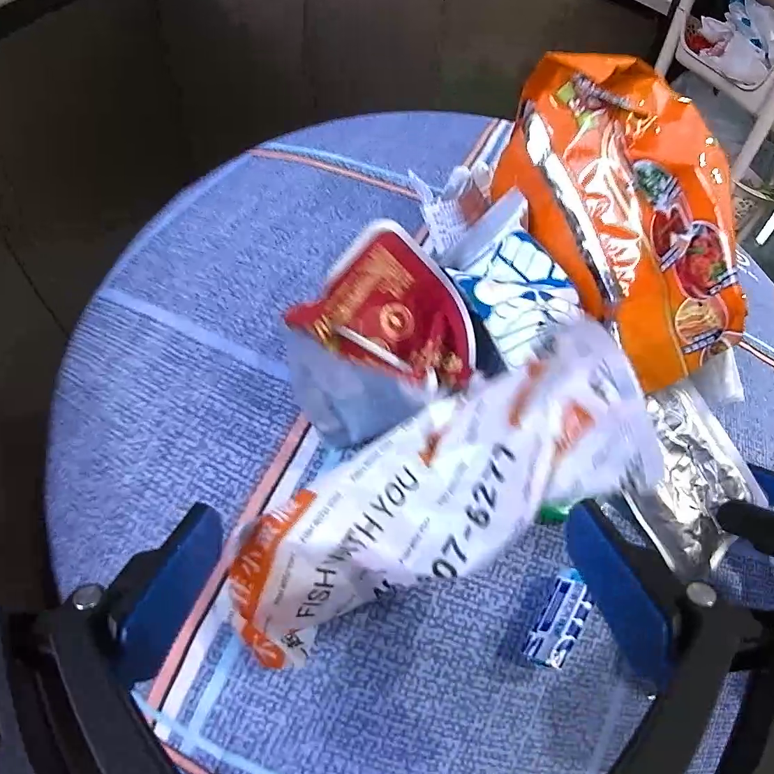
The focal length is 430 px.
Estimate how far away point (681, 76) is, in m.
0.664
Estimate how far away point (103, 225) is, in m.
0.517
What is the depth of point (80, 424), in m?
0.164
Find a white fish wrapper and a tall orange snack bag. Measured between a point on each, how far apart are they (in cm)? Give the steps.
White fish wrapper: pixel (448, 487), depth ≈ 12.0 cm
Tall orange snack bag: pixel (622, 175), depth ≈ 14.7 cm
Difference across the image ≈ 14.1 cm
Depth difference = 14.7 − 12.0 = 2.7 cm
Total distance = √(difference across the image² + depth difference²) = √(14.1² + 2.7²) = 14.4 cm
